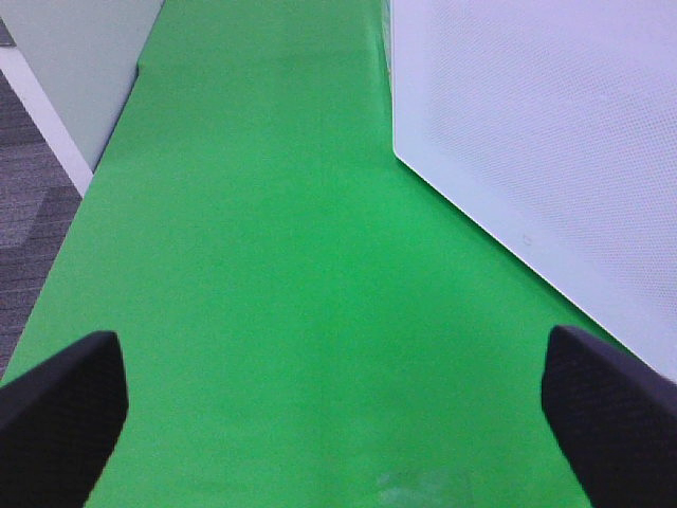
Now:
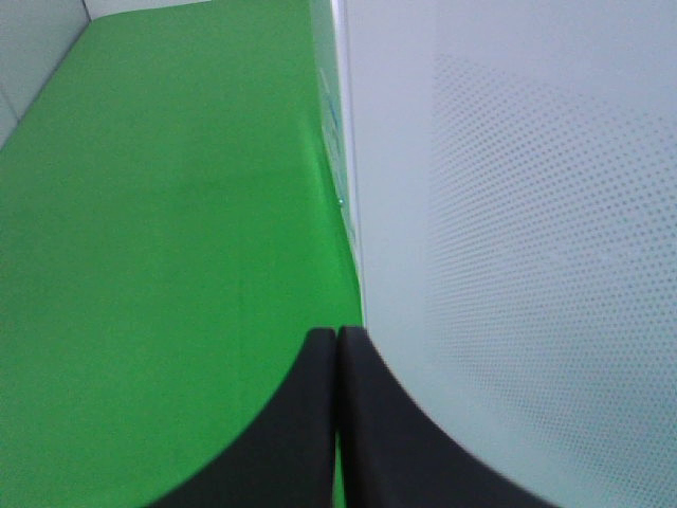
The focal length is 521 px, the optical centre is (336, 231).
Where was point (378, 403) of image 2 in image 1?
on the gripper
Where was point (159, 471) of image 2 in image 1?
[273, 205]
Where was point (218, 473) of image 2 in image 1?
on the gripper
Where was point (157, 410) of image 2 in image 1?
[270, 179]
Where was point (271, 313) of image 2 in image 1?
[338, 137]
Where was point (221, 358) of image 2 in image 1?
[307, 157]
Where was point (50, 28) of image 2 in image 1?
out of view
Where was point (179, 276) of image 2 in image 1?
[278, 114]
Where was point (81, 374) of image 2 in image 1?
[223, 161]
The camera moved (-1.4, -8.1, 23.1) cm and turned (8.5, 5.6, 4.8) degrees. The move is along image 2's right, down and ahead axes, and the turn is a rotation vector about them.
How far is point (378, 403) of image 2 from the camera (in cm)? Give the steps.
Same point in image 1: it moves with the camera, so can't triangulate
Depth by eye ~ 8.5 cm
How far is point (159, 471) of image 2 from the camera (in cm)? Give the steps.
Same point in image 1: (273, 205)
Lens distortion: small
Without the rotation = (273, 205) rotated by (-8.5, -5.6, -4.8) degrees = (221, 290)
Shift in y = 290 - 471 = -181 px
Pixels from centre = 290 - 231 = 59 px
Depth = (focal length * move down - pixels from centre * move ahead) / shift = (521 * (-8.1) - 59 * 23.1) / (-181) = (-4220.1 - 1362.9) / (-181) = -5583 / (-181) = 30.8 cm
